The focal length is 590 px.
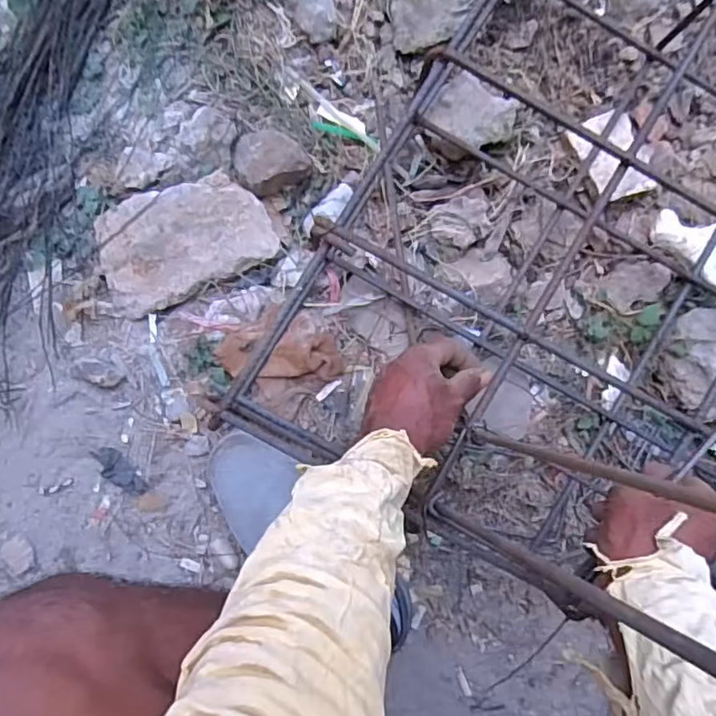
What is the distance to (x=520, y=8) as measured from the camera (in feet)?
2.30

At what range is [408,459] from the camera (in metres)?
0.42

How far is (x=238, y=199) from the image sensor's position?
648 millimetres

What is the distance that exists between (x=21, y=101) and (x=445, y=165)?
1.505ft

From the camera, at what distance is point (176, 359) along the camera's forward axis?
0.64m

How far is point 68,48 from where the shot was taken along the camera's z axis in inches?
24.64

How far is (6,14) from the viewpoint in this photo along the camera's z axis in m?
0.64

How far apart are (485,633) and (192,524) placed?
347 mm

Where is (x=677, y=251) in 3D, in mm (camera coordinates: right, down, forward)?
(369, -124, 686)

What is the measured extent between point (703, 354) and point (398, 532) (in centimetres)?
48.2

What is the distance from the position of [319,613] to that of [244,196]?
0.48m

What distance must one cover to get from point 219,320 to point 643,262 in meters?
0.50

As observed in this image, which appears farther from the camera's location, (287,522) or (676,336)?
(676,336)

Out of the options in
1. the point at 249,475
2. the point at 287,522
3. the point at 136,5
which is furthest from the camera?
the point at 136,5

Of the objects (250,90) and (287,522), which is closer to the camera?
(287,522)

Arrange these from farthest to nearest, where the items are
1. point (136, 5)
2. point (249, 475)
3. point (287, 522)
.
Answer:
1. point (136, 5)
2. point (249, 475)
3. point (287, 522)

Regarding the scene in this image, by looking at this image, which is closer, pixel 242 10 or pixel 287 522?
pixel 287 522

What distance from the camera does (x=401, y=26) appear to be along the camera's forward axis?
2.170 ft

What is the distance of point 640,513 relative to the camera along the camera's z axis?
37.6 cm

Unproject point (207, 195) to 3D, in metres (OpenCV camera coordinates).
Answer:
(-0.165, -0.178, 0.648)

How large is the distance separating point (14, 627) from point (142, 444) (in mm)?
393

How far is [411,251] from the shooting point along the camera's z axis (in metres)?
0.67

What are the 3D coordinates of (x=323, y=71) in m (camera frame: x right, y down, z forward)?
(-0.040, -0.326, 0.675)
